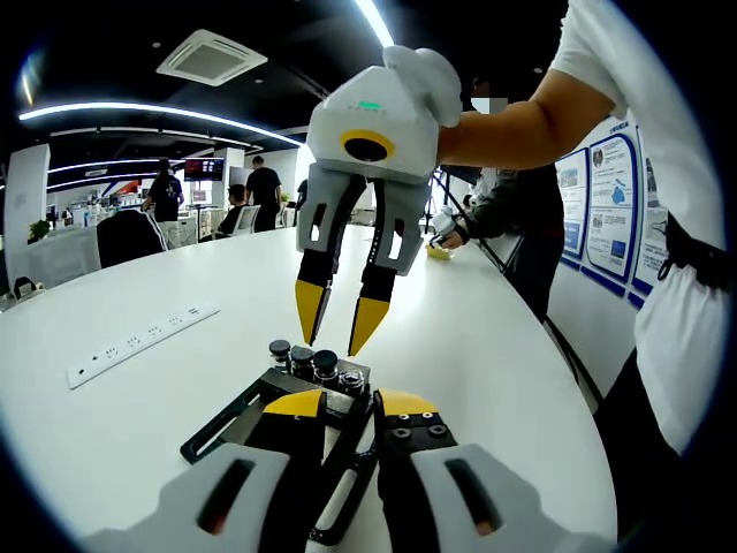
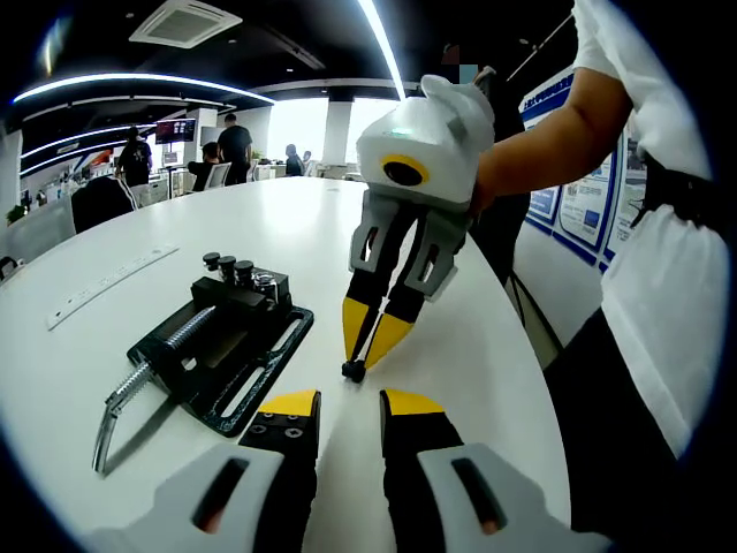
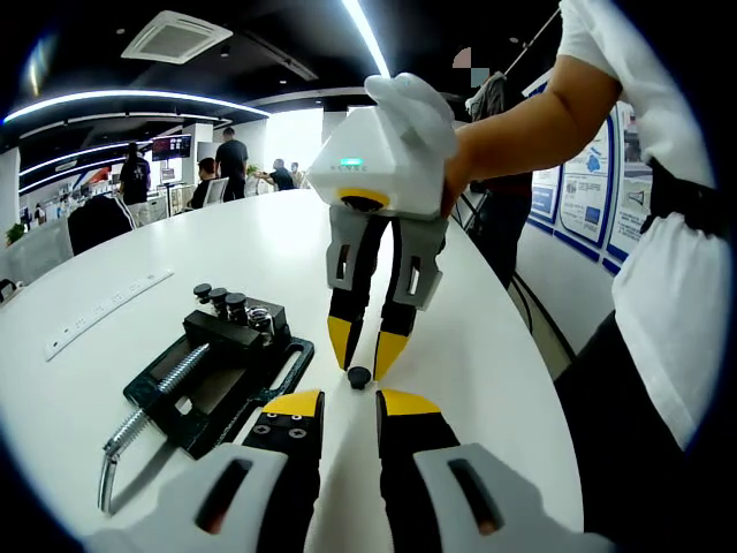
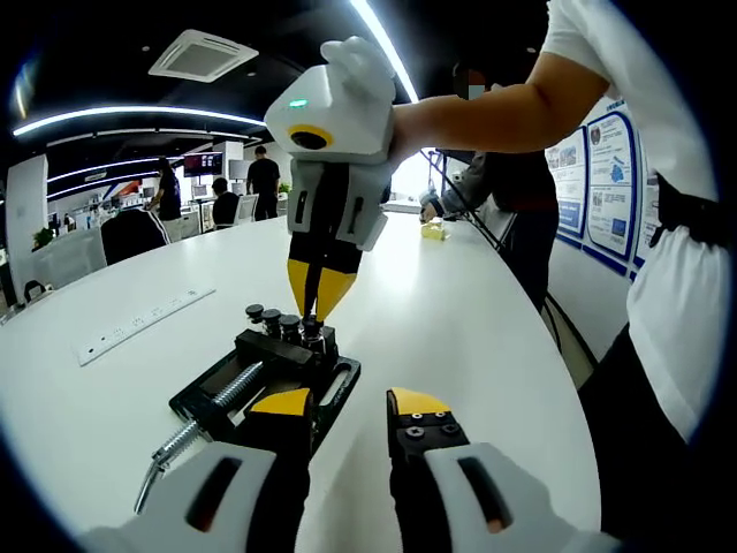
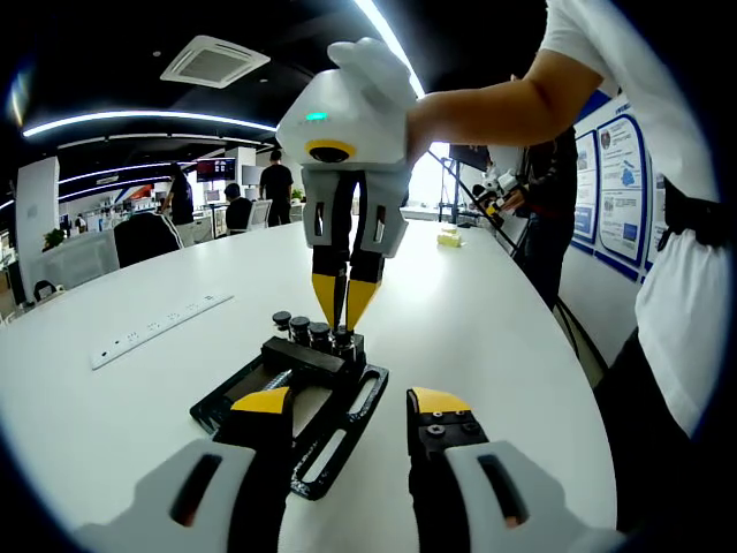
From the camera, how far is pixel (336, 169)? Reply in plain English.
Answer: Relative to the camera, pixel (336, 169) sits at a depth of 16 cm.
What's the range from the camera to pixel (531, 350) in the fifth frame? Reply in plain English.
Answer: The distance between the lens and pixel (531, 350) in the fifth frame is 26 cm.
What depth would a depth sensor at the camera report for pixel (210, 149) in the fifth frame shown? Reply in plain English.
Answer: Pixel (210, 149) in the fifth frame shown has a depth from the camera of 522 cm.
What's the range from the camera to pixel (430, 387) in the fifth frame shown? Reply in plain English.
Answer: The z-distance from the camera to pixel (430, 387) in the fifth frame shown is 22 cm.
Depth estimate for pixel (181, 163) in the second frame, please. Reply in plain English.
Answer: From the lens, pixel (181, 163) in the second frame is about 250 cm away.
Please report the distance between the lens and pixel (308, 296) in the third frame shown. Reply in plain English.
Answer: Seen from the camera, pixel (308, 296) in the third frame shown lies at a depth of 32 cm.
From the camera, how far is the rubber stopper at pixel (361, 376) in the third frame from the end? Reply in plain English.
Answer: The depth of the rubber stopper at pixel (361, 376) in the third frame from the end is 19 cm.
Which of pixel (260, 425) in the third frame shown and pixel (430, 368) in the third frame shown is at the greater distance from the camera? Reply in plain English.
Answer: Comparing pixel (430, 368) in the third frame shown and pixel (260, 425) in the third frame shown, the more distant object is pixel (430, 368) in the third frame shown.
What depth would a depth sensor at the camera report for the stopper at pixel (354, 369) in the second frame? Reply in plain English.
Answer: The stopper at pixel (354, 369) in the second frame is at a depth of 17 cm.
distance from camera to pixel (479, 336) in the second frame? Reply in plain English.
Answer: Pixel (479, 336) in the second frame appears at a camera distance of 25 cm.
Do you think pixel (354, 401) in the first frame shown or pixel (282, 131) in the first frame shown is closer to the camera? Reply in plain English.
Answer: Of pixel (282, 131) in the first frame shown and pixel (354, 401) in the first frame shown, the one nearer the lens is pixel (354, 401) in the first frame shown.
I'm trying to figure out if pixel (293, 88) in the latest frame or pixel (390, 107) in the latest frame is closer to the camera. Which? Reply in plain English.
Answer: Checking pixel (293, 88) in the latest frame against pixel (390, 107) in the latest frame, the one with less depth is pixel (390, 107) in the latest frame.
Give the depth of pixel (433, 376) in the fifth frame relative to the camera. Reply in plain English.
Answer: From the lens, pixel (433, 376) in the fifth frame is about 23 cm away.
